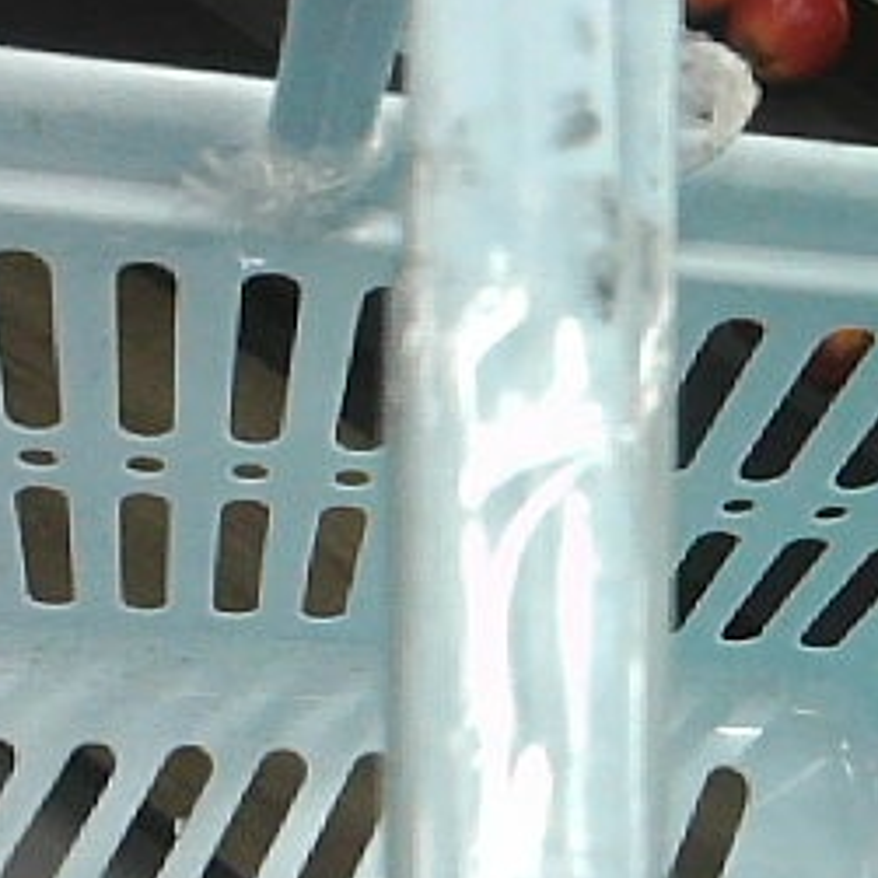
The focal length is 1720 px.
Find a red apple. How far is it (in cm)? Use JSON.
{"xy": [792, 8], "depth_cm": 135.3}
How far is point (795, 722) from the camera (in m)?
0.346
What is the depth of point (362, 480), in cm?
29.6
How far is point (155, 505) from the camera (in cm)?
30.8
